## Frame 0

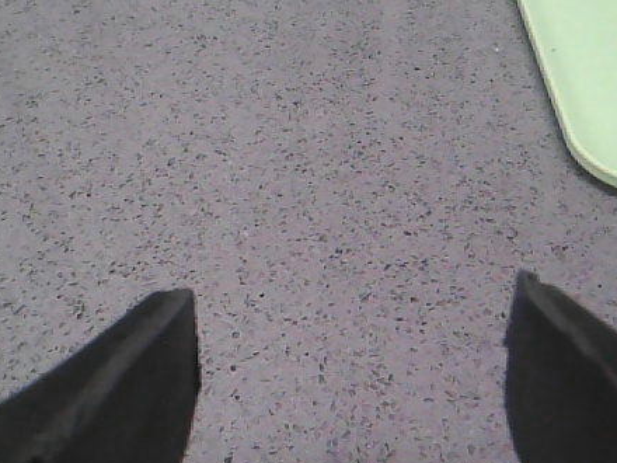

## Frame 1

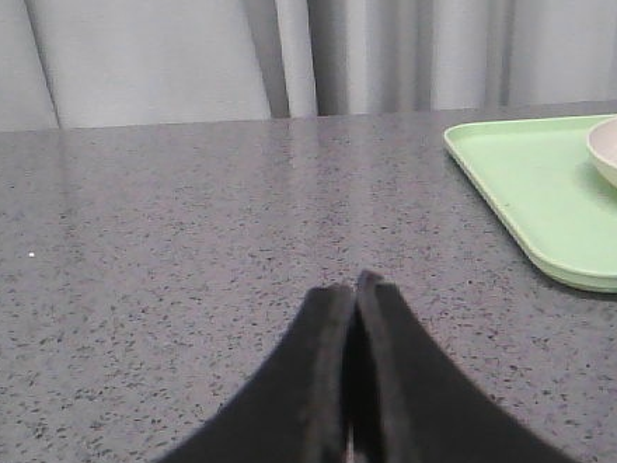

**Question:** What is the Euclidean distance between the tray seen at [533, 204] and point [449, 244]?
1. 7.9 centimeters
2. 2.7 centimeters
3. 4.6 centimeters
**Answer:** 1

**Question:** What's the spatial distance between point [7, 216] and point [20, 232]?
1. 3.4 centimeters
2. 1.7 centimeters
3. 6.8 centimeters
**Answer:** 1

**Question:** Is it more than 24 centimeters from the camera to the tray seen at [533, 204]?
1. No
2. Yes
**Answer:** 2

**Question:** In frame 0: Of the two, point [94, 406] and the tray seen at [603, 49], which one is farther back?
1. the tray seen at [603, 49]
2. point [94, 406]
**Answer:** 1

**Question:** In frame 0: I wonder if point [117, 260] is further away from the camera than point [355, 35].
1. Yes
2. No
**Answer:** 2

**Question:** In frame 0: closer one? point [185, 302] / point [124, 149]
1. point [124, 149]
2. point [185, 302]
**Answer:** 2

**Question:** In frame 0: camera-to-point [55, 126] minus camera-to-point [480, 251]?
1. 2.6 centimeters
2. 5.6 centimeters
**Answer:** 2

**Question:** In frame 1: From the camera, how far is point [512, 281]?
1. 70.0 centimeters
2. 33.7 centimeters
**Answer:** 2

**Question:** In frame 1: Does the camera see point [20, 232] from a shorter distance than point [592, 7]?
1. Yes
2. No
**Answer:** 1

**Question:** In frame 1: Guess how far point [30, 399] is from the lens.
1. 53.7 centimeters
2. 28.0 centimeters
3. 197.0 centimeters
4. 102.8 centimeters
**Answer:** 2

